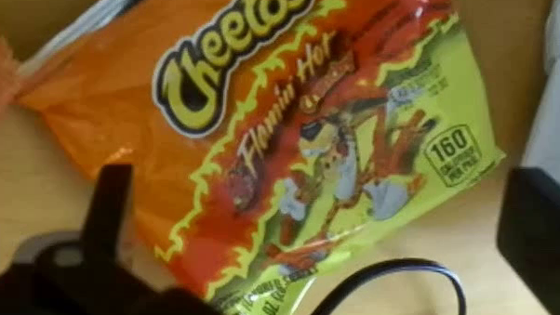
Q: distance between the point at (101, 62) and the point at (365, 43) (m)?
~0.078 metres.
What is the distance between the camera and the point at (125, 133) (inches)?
~7.2 inches.
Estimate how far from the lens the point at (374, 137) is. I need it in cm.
~21.5 centimetres.
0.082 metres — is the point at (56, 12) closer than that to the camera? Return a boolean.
False
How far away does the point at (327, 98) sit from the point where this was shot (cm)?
~20.5 centimetres.
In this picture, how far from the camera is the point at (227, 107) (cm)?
~19.2 centimetres.
